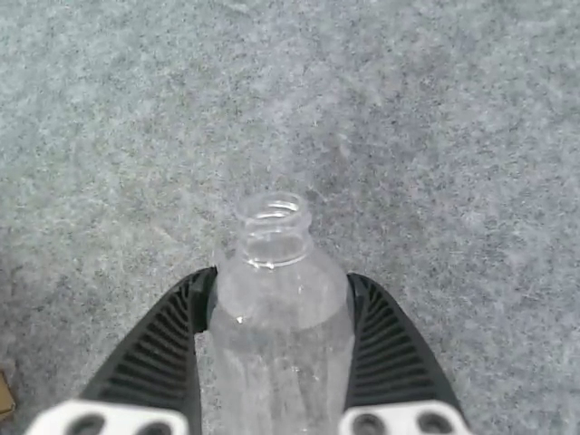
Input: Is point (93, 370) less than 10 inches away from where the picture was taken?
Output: Yes
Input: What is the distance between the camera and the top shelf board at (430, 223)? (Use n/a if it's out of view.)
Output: n/a
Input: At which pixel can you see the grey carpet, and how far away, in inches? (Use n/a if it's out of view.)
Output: (453, 110), 8.1 inches
